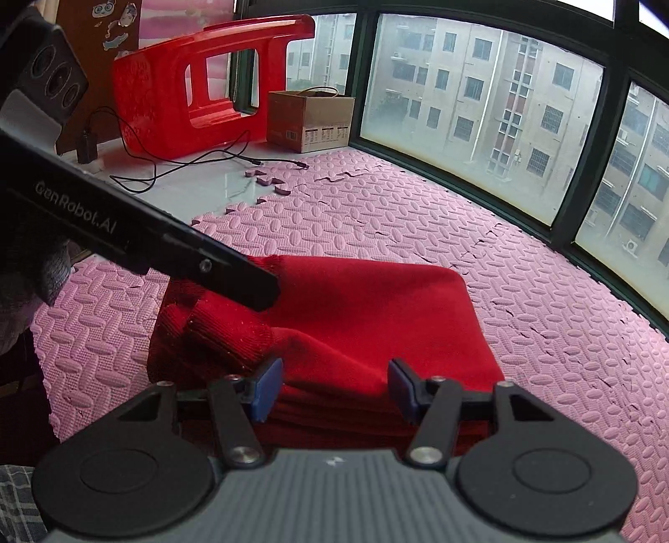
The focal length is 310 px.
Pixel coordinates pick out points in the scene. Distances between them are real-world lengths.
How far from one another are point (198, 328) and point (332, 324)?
92mm

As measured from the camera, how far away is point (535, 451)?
48mm

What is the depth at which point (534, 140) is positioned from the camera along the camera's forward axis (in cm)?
48.2

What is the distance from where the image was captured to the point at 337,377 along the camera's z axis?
144 mm

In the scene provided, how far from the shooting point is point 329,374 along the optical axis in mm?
145

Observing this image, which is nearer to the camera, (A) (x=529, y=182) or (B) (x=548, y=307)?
(B) (x=548, y=307)

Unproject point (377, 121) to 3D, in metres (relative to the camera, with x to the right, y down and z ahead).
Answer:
(0.117, -0.450, 0.742)

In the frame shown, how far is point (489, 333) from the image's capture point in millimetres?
292

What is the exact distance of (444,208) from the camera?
1.688 feet

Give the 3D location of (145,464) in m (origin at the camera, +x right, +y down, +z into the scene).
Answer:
(-0.037, 0.034, 0.045)

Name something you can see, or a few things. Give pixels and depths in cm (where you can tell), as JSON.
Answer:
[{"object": "red plastic chair", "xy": [209, 84]}, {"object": "cardboard box", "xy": [312, 119], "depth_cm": 65.0}]

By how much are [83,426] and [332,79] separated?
37.20 inches

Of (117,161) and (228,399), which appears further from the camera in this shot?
(117,161)

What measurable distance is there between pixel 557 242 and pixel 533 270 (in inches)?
6.74

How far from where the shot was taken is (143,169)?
1.742 feet

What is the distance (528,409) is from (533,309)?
0.33 metres

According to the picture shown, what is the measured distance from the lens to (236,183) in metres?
0.52

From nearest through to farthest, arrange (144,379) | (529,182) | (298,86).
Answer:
1. (144,379)
2. (529,182)
3. (298,86)
